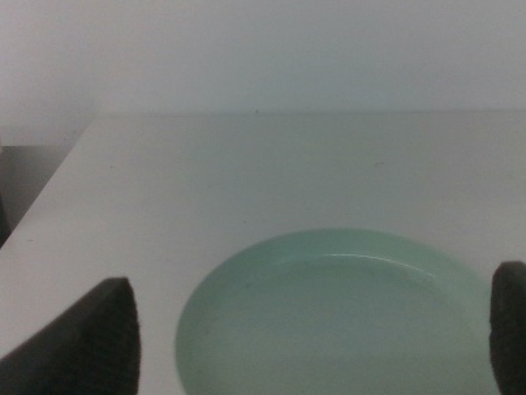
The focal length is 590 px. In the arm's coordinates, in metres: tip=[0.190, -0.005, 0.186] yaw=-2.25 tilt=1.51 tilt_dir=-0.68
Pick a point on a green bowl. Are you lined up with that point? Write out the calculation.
Green bowl: at (335, 309)
Going straight down, the gripper lands: below the picture
Gap right in the picture ≈ 0.019 m
Gap up in the picture ≈ 0.195 m
Picture right, in the arm's axes = (cos(yaw), sin(yaw)) = (cos(-2.25), sin(-2.25)) = (-0.628, -0.778)
Picture up, in the arm's axes = (-sin(yaw), cos(yaw)) = (0.778, -0.628)
Move = gap right * picture right + gap up * picture up = 0.019 * (-0.628, -0.778) + 0.195 * (0.778, -0.628) = (0.140, -0.137) m
Target = tip + move = (0.190, -0.005) + (0.140, -0.137) = (0.330, -0.142) m
Distance to move = sqrt(0.140^2 + (-0.137)^2) = 0.196 m
Lined up (within 0.02 m)? 0.196 >= 0.02, so no
